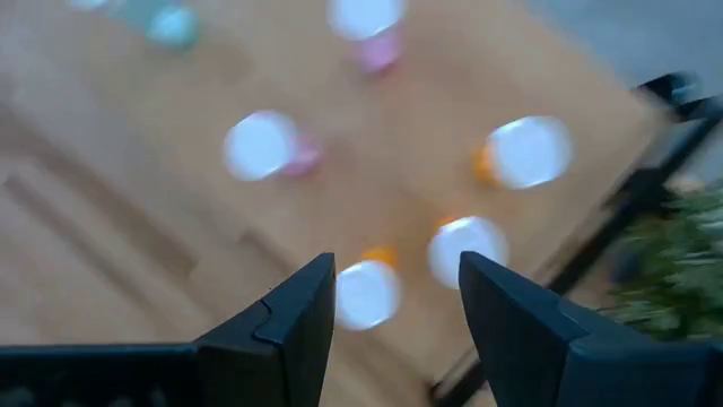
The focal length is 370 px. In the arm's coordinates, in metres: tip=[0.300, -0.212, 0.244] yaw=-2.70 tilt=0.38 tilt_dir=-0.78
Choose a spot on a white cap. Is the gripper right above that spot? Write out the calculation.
White cap: pixel (367, 284)
Where the gripper would land: (411, 235)
Offset right in the image ~ -0.016 m
Offset up in the image ~ -0.016 m
Image right, in the arm's axes = (cos(yaw), sin(yaw)) = (cos(-2.70), sin(-2.70)) = (-0.904, -0.427)
Image up, in the arm's axes = (-sin(yaw), cos(yaw)) = (0.427, -0.904)
Move = offset right * image right + offset up * image up = -0.016 * (-0.904, -0.427) + (-0.016) * (0.427, -0.904) = (0.008, 0.021) m
Target = tip + move = (0.300, -0.212) + (0.008, 0.021) = (0.308, -0.191) m
Distance to move = sqrt(0.008**2 + 0.021**2) = 0.022 m
Lined up (within 0.02 m)? 0.022 >= 0.02, so no
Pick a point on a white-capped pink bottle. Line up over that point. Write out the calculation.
White-capped pink bottle: pixel (365, 20)
Where the gripper would land: (411, 235)
Offset right in the image ~ -0.017 m
Offset up in the image ~ 0.092 m
Image right, in the arm's axes = (cos(yaw), sin(yaw)) = (cos(-2.70), sin(-2.70)) = (-0.904, -0.427)
Image up, in the arm's axes = (-sin(yaw), cos(yaw)) = (0.427, -0.904)
Move = offset right * image right + offset up * image up = -0.017 * (-0.904, -0.427) + 0.092 * (0.427, -0.904) = (0.055, -0.076) m
Target = tip + move = (0.300, -0.212) + (0.055, -0.076) = (0.355, -0.288) m
Distance to move = sqrt(0.055**2 + (-0.076)**2) = 0.094 m
Lined up already (within 0.02 m)? 0.094 >= 0.02, so no
